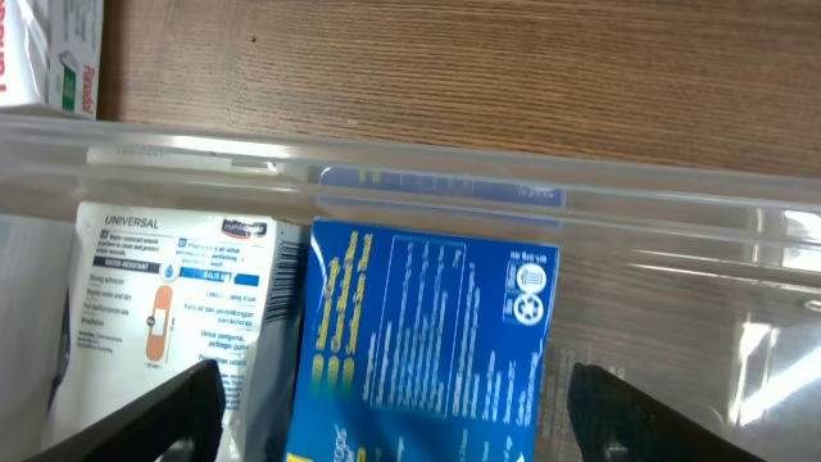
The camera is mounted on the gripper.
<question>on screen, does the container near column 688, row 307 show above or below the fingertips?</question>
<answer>In the frame, the container near column 688, row 307 is above the fingertips.</answer>
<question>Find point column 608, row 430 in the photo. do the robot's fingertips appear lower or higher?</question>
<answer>In the photo, the robot's fingertips appear higher than point column 608, row 430.</answer>
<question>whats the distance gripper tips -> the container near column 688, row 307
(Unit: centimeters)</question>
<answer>11.8 cm in a straight line.</answer>
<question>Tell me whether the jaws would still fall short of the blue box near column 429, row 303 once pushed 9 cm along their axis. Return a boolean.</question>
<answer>False</answer>
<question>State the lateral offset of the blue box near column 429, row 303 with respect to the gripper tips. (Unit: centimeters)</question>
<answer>Maybe 0.7 cm right.</answer>
